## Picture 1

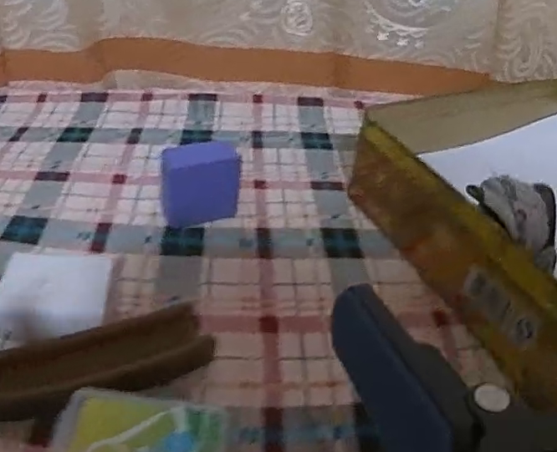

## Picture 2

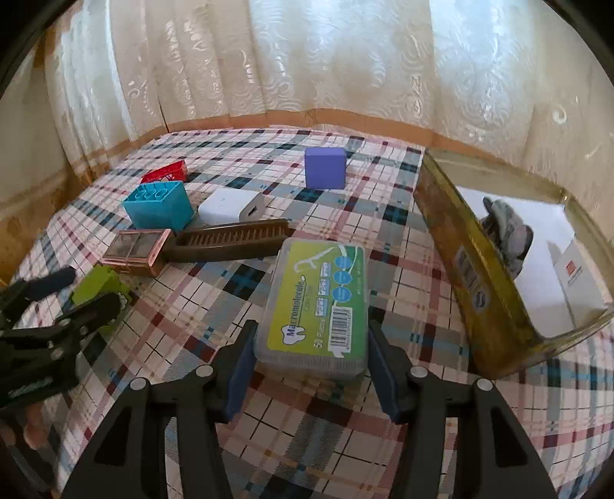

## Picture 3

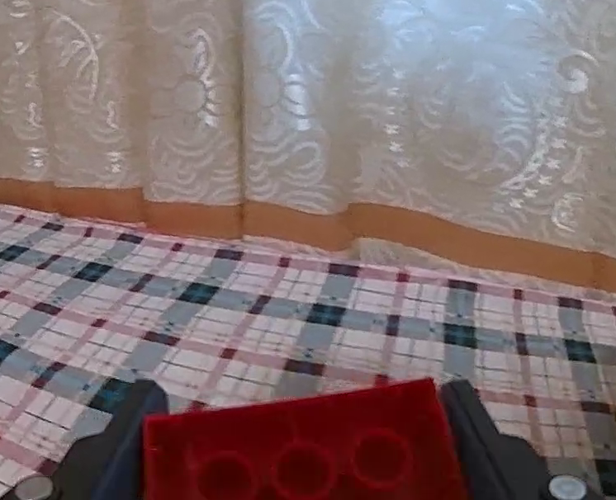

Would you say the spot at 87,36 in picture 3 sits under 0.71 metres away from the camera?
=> yes
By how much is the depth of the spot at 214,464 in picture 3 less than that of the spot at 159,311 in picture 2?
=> 0.050 metres
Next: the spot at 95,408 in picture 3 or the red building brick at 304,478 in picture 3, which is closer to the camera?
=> the red building brick at 304,478 in picture 3
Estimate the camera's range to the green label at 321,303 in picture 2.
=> about 0.112 metres
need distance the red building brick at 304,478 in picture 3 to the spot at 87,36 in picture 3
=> about 0.378 metres
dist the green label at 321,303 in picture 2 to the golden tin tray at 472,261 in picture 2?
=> about 0.096 metres
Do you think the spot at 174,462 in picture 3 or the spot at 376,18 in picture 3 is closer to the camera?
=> the spot at 174,462 in picture 3
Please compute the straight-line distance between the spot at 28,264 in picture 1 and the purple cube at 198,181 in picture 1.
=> about 0.095 metres
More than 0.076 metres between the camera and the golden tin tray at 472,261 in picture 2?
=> yes
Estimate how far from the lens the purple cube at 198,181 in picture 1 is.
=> about 0.257 metres
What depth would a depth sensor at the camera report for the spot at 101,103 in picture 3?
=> about 0.375 metres
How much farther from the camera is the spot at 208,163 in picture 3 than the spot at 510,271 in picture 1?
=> 0.172 metres
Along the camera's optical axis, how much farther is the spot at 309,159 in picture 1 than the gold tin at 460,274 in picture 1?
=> about 0.105 metres
